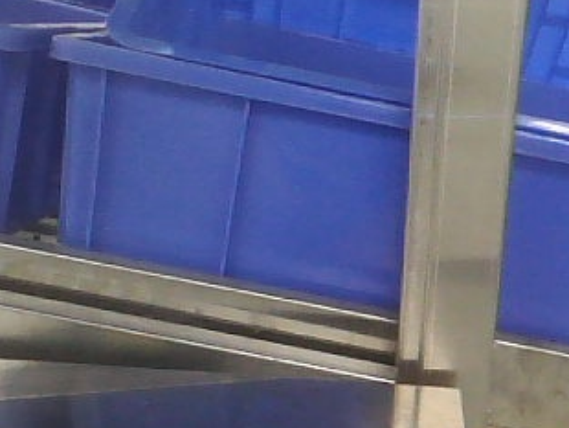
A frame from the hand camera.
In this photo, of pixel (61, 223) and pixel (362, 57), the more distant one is pixel (362, 57).
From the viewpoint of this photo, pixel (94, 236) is seventy centimetres away.
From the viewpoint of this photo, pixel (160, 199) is sixty-nine centimetres away.
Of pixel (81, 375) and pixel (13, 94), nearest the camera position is pixel (81, 375).
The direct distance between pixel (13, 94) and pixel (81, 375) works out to twenty-three centimetres.
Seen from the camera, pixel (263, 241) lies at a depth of sixty-eight centimetres.
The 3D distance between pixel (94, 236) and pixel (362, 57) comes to thirty-seven centimetres.
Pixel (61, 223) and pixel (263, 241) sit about fifteen centimetres from each other.
